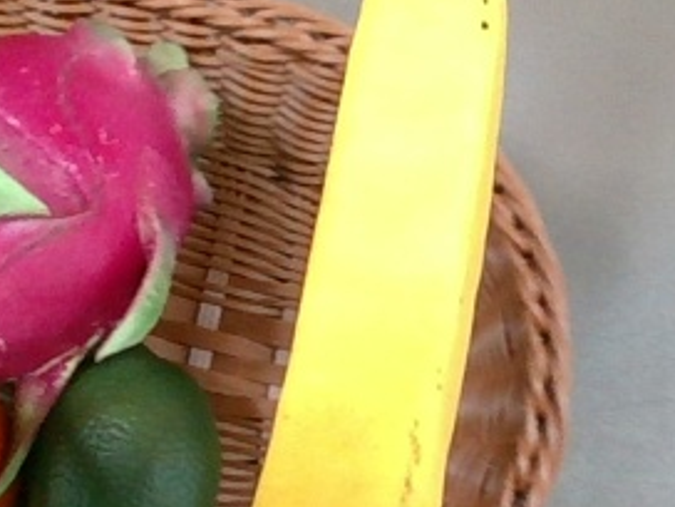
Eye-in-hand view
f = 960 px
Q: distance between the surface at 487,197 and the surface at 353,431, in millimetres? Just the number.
57
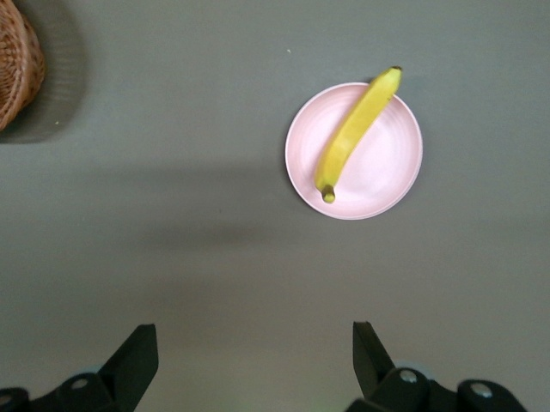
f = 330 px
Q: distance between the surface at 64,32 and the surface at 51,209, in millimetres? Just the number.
274
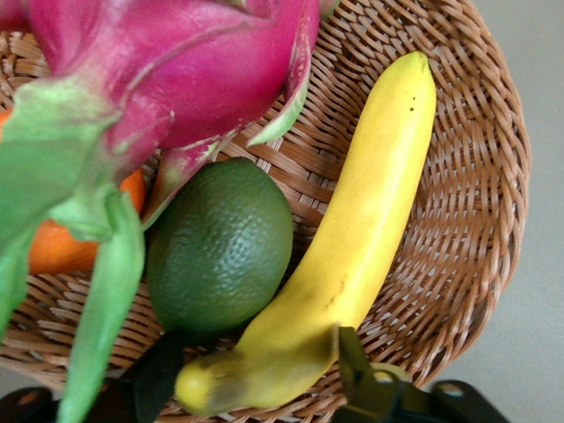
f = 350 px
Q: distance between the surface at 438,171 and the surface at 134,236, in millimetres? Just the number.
173
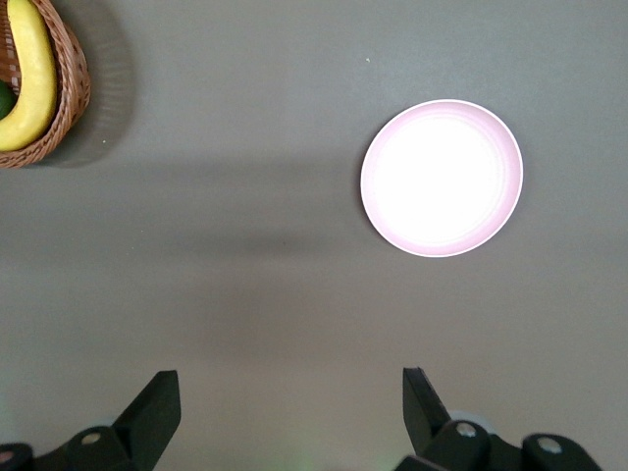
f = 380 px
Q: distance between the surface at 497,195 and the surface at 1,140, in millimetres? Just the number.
618
